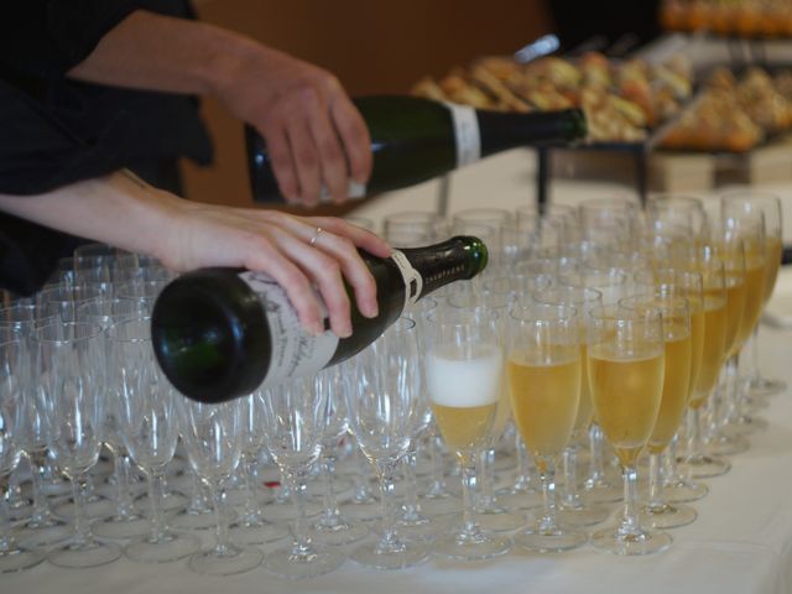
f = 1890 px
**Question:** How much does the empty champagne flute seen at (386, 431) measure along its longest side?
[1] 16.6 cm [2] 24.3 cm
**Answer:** [1]

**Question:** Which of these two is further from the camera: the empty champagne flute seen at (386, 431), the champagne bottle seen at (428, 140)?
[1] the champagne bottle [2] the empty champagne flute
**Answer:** [1]

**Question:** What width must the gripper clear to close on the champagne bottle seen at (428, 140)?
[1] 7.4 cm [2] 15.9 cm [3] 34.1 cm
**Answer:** [1]

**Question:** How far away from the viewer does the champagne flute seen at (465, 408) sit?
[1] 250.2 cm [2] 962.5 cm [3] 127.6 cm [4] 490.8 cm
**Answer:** [3]

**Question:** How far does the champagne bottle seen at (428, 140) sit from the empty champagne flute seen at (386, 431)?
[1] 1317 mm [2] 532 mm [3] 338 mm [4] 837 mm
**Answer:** [2]

